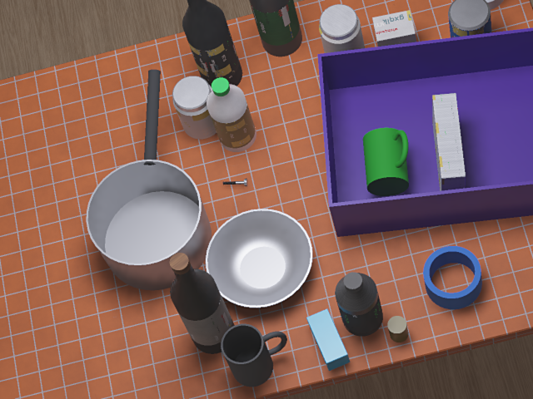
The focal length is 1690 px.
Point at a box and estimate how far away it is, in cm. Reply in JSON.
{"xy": [394, 29], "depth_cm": 299.7}
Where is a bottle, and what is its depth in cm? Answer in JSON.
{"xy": [199, 304], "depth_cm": 268.9}
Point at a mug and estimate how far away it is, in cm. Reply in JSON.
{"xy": [386, 161], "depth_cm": 288.9}
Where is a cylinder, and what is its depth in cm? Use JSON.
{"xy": [397, 328], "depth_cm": 278.7}
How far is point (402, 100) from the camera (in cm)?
302.1
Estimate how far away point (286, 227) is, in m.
2.92
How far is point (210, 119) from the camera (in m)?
3.00
